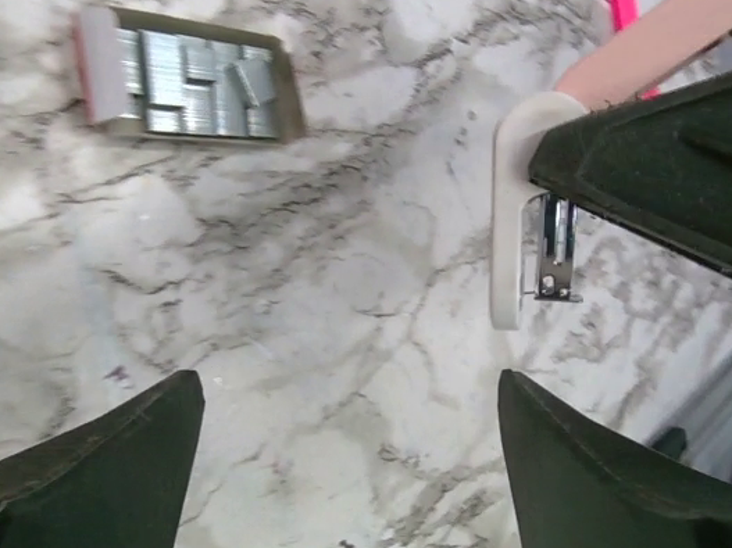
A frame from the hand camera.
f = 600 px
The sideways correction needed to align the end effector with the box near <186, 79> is 6 centimeters left.
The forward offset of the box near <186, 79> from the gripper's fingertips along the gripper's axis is 12 centimeters.
